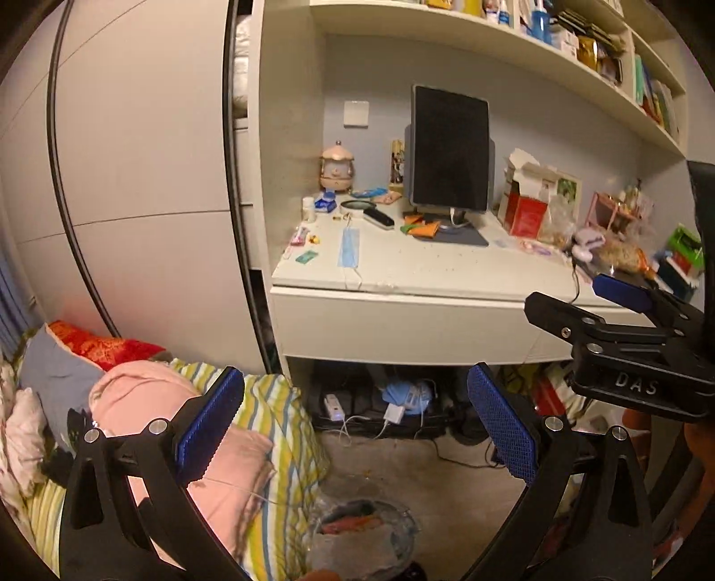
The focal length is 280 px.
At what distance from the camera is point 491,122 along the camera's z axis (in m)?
0.770

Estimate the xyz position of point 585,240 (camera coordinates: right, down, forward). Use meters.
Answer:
(0.689, -0.149, 0.596)

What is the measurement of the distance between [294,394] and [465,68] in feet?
3.866

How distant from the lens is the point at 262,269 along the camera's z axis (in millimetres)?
477

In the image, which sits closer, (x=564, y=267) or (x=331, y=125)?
(x=564, y=267)

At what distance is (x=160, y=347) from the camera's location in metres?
0.686

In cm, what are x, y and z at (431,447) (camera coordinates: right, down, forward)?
(30.7, 63.2, 94.3)

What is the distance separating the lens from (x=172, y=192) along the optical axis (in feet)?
1.412

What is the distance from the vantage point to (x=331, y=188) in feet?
2.847

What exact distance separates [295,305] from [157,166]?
0.401 meters

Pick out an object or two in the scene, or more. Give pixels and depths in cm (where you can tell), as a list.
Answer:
- trash bin (362, 536)
- white desk (429, 268): 52.9 cm
- blue face mask (349, 247): 58.3 cm

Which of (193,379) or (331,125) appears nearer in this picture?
(193,379)

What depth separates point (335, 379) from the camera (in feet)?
3.386

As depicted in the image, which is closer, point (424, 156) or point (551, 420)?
point (551, 420)

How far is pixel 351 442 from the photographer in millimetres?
962

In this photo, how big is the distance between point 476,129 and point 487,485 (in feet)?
3.996

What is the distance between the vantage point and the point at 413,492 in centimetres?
79.2

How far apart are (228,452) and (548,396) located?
1.090 metres
